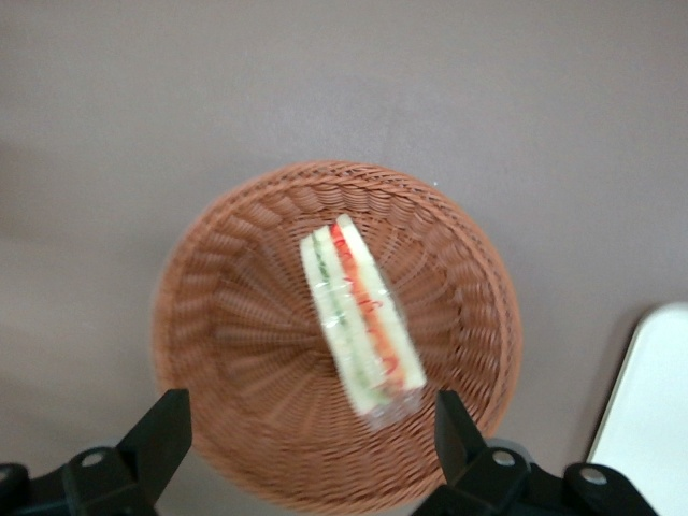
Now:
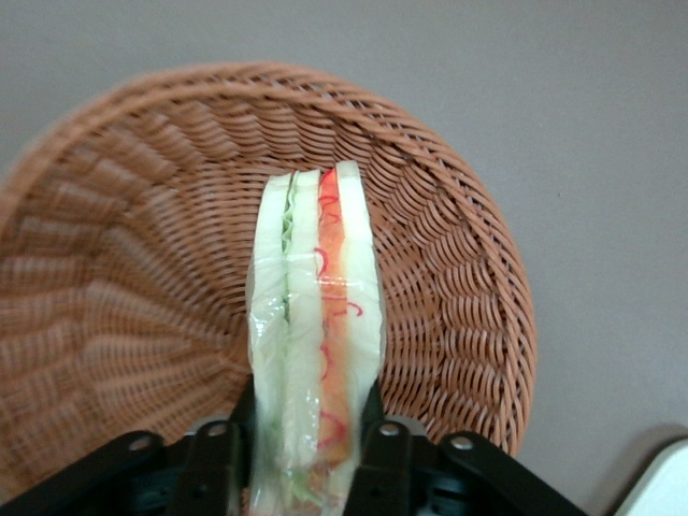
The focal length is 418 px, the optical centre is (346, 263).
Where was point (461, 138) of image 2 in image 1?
[425, 156]
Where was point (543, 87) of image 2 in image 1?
[471, 102]
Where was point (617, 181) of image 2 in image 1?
[546, 147]
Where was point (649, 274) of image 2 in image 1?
[590, 205]
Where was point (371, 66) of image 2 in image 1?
[349, 129]
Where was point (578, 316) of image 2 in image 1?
[547, 250]
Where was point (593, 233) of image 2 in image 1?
[540, 190]
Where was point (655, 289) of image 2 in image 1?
[598, 214]
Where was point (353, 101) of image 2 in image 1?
[347, 171]
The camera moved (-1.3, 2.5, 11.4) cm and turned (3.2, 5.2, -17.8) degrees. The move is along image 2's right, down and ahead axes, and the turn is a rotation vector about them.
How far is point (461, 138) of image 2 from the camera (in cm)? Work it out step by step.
Same point in image 1: (425, 156)
Lens distortion: small
With the camera's turn undone = (425, 156) rotated by (-3.2, -5.2, 17.8) degrees = (411, 204)
Shift in y = 204 − 138 = 66 px
Pixels from centre = 204 − 263 = -59 px
Depth = (focal length × move down − pixels from centre × move ahead) ÷ shift = (418 × 2.5 − (-59) × 11.4) ÷ 66 = (1045 − (-672.6)) ÷ 66 = 1717.6 ÷ 66 = 26.0 cm
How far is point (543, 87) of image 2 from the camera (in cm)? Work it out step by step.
Same point in image 1: (471, 102)
Lens distortion: small
With the camera's turn undone = (471, 102) rotated by (-3.2, -5.2, 17.8) degrees = (467, 170)
Shift in y = 170 − 87 = 83 px
Pixels from centre = 170 − 263 = -93 px
Depth = (focal length × move down − pixels from centre × move ahead) ÷ shift = (418 × 2.5 − (-93) × 11.4) ÷ 83 = (1045 − (-1060.2)) ÷ 83 = 2105.2 ÷ 83 = 25.4 cm
